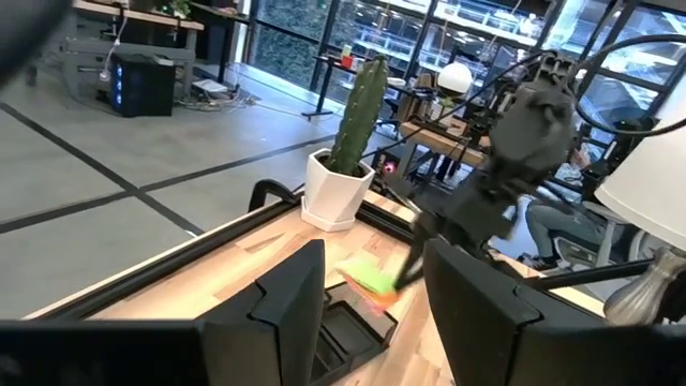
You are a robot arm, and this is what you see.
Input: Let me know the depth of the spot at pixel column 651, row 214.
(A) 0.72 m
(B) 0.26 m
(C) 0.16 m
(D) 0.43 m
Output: D
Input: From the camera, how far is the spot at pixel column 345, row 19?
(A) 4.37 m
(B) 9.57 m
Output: A
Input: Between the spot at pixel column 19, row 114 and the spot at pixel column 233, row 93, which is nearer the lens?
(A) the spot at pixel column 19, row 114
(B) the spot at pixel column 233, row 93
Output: A
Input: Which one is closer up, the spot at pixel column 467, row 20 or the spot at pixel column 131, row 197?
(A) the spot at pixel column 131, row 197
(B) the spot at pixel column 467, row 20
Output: A
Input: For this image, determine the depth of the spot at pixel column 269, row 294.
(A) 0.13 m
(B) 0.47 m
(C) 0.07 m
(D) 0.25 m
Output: C
